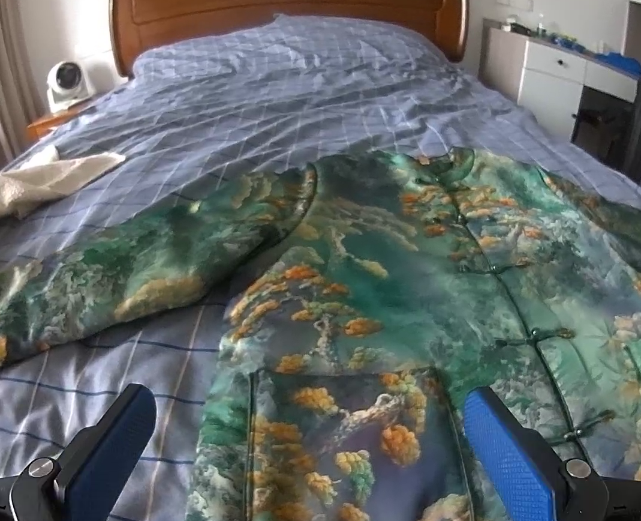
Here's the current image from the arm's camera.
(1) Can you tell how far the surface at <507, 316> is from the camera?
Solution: 12.7 in
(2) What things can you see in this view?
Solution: I can see a bed with a wooden headboard, a pillow, a patterned green jacket, a pale cloth, a white device with a round black lens, a curtain, a white desk with a drawer, and two gripper fingers.
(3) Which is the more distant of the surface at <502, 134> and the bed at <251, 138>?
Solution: the surface at <502, 134>
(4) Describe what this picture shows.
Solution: A green jacket with a landscape print of trees and orange foliage is spread out on a bed with blue-grey checked bedding, with a gripper's two fingers in the foreground.
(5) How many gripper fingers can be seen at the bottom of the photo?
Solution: There are two gripper fingers.
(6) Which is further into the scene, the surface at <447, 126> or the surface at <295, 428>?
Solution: the surface at <447, 126>
